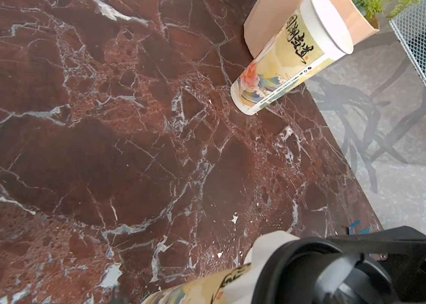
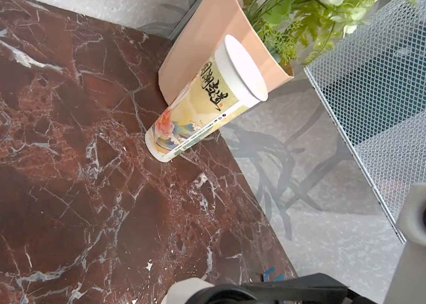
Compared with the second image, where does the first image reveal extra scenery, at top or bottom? bottom
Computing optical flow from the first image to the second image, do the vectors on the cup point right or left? left
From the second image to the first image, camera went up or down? down
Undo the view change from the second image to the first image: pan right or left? right
